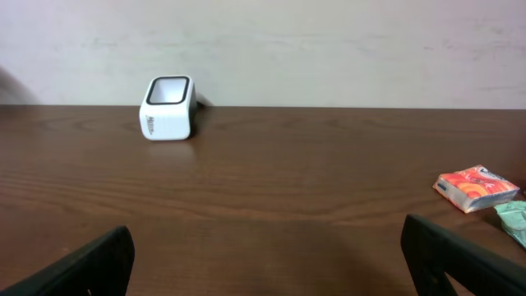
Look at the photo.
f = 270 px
How far is the orange packet from where the fingertips are in cm? No need to be exact.
Answer:
34 cm.
